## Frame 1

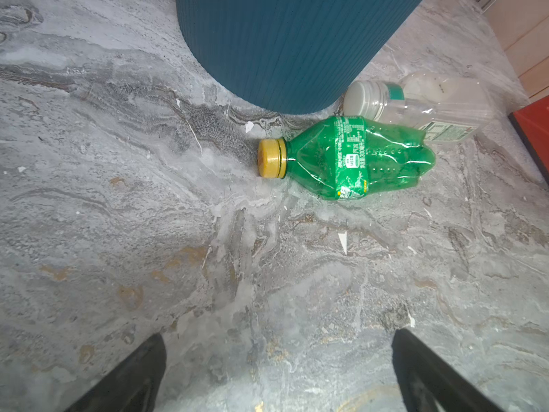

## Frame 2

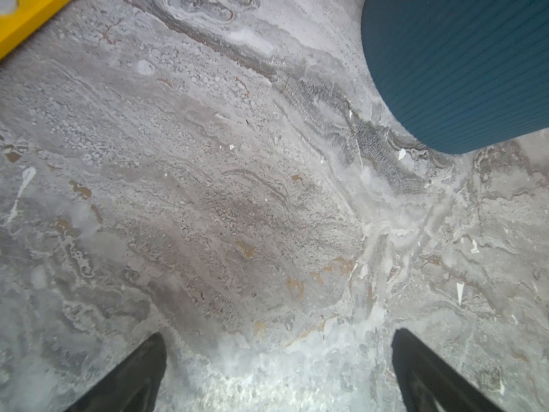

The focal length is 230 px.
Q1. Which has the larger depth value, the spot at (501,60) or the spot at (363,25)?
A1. spot at (363,25)

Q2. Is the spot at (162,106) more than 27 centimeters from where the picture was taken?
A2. no

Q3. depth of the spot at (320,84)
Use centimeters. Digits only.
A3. 19.8

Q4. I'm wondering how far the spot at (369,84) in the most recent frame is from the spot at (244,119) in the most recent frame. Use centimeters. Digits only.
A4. 13.0

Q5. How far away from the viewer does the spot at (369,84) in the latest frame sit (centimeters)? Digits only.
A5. 21.7

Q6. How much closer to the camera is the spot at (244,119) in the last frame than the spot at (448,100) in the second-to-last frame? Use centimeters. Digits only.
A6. 7.1

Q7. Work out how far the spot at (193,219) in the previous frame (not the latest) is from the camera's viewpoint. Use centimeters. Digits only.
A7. 17.4

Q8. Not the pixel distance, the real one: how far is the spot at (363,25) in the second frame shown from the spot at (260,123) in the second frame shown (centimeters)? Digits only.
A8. 15.0

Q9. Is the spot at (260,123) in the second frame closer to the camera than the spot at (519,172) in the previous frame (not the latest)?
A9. yes

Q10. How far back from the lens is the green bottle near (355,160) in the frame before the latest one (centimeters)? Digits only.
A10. 19.6

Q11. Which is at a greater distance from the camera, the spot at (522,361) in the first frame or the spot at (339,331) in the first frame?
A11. spot at (522,361) in the first frame

